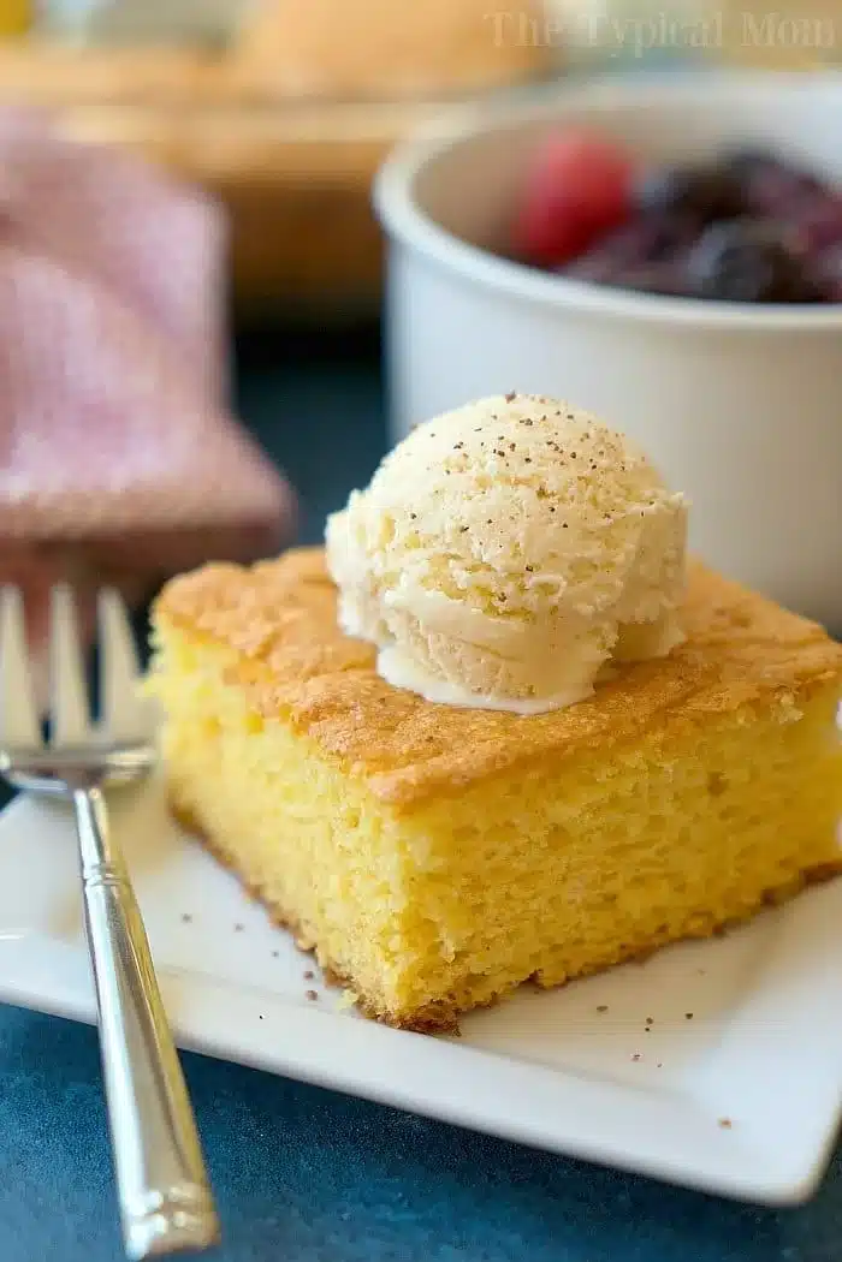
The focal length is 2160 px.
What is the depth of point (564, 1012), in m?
0.25
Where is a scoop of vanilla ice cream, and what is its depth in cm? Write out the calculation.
Pixel: (509, 557)
Endpoints: (334, 577), (683, 534)
Size in the image = sqrt((683 - 334)^2 + (577 - 534)^2) = 352 px
Physical size: about 4.2 cm
Depth = focal length * physical size / size in the image = 2160 * 4.2 / 352 = 25.8 cm
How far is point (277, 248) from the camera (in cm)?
40.9
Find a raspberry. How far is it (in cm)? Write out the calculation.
Pixel: (571, 197)
Endpoints: (528, 261), (610, 142)
Size in the image = sqrt((610 - 528)^2 + (261 - 142)^2) = 145 px
Physical size: about 2.5 cm
Depth = focal length * physical size / size in the image = 2160 * 2.5 / 145 = 37.2 cm
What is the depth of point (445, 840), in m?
0.24
